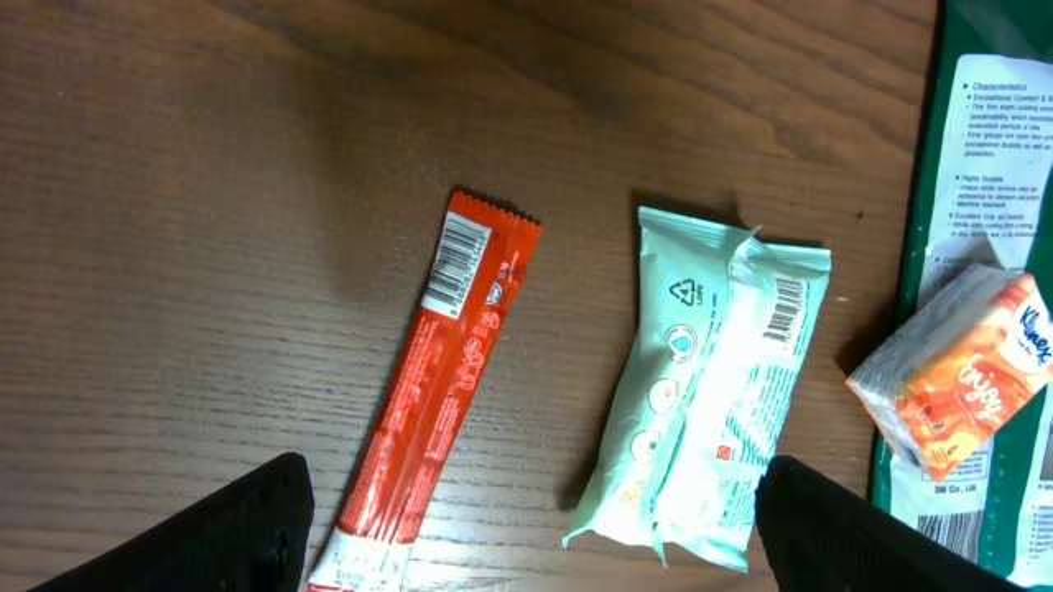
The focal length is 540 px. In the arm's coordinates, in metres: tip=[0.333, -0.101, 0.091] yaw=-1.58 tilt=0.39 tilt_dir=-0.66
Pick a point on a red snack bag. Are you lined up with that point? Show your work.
Red snack bag: pixel (487, 240)
Where the gripper would land: (461, 355)
Gap right in the image ≈ 0.010 m
Gap up in the image ≈ 0.039 m
Image right, in the arm's axes = (cos(yaw), sin(yaw)) = (cos(-1.58), sin(-1.58)) = (-0.009, -1.000)
Image up, in the arm's axes = (-sin(yaw), cos(yaw)) = (1.000, -0.009)
Move = gap right × image right + gap up × image up = 0.010 × (-0.009, -1.000) + 0.039 × (1.000, -0.009) = (0.039, -0.010) m
Target = tip + move = (0.333, -0.101) + (0.039, -0.010) = (0.372, -0.111) m
Length of the move = √(0.039² + (-0.010)²) = 0.040 m
Lined up (within 0.02 m)? 0.040 ≥ 0.02, so no
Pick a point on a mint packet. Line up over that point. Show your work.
Mint packet: pixel (732, 288)
Where the gripper would land: (461, 355)
Gap right in the image ≈ 0.092 m
Gap up in the image ≈ 0.024 m
Image right, in the arm's axes = (cos(yaw), sin(yaw)) = (cos(-1.58), sin(-1.58)) = (-0.009, -1.000)
Image up, in the arm's axes = (-sin(yaw), cos(yaw)) = (1.000, -0.009)
Move = gap right × image right + gap up × image up = 0.092 × (-0.009, -1.000) + 0.024 × (1.000, -0.009) = (0.023, -0.092) m
Target = tip + move = (0.333, -0.101) + (0.023, -0.092) = (0.356, -0.193) m
Length of the move = √(0.023² + (-0.092)²) = 0.095 m
Lined up already (within 0.02 m)? 0.095 ≥ 0.02, so no
